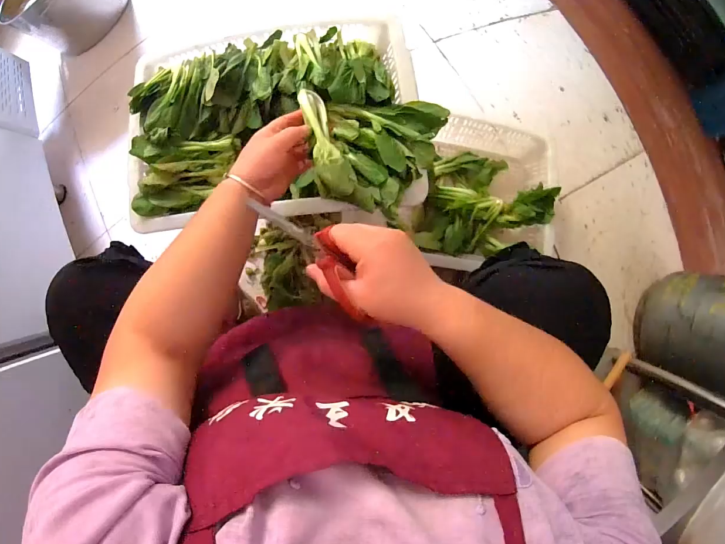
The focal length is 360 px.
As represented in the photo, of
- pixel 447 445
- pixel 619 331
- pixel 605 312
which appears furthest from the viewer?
pixel 619 331

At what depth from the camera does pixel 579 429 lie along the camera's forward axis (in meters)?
0.263

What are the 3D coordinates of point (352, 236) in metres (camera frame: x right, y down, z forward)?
(-0.008, -0.029, 0.298)

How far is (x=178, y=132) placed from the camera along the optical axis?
468mm

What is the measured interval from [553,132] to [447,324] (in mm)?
837

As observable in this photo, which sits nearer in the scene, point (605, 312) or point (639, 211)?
point (605, 312)

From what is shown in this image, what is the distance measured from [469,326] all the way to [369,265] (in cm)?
9.6

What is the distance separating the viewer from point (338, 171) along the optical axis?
14.66 inches

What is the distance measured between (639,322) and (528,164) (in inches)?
22.58

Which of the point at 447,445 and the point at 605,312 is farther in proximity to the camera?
the point at 605,312

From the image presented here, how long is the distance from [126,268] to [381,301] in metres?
0.394

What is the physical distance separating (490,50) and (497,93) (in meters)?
0.145

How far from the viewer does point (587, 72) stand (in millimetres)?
862

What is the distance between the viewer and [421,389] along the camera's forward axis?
16.15 inches

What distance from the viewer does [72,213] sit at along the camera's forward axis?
80.1cm

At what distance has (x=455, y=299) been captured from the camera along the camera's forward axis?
30.0 cm

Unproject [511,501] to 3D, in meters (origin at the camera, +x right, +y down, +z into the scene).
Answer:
(0.099, 0.141, 0.180)

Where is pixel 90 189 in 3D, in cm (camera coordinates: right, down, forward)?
(-76.8, -25.6, 80.2)

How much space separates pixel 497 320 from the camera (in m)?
0.298

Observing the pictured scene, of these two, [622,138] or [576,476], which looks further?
[622,138]

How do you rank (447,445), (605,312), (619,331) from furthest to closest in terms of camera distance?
(619,331)
(605,312)
(447,445)

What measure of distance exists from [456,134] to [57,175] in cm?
113.6

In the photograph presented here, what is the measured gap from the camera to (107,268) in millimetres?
430
